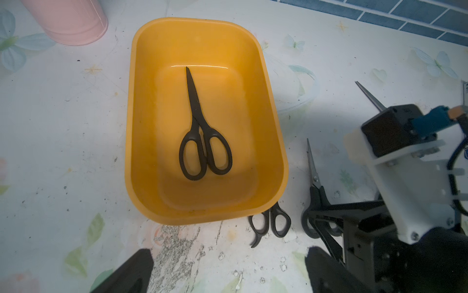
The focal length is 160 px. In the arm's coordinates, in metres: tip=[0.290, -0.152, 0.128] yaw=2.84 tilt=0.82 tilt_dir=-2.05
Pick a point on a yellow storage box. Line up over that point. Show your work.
Yellow storage box: at (129, 121)
Spot straight below the gripper: (212, 230)
Error right in the image ≈ -0.092 m
Error up in the image ≈ 0.099 m
Image right, in the arm's axes = (cos(yaw), sin(yaw)) = (cos(2.84), sin(2.84)) = (-0.955, 0.297)
Image up, in the arm's axes = (-sin(yaw), cos(yaw)) = (-0.297, -0.955)
Move = error right * image right + error up * image up = -0.092 * (-0.955, 0.297) + 0.099 * (-0.297, -0.955) = (0.058, -0.122) m
New position = tip + move = (0.290, -0.152) + (0.058, -0.122) = (0.348, -0.274) m
Length of the move = sqrt(0.058^2 + (-0.122)^2) = 0.135 m
Lined up before moving (within 0.02 m)? 0.135 >= 0.02, so no
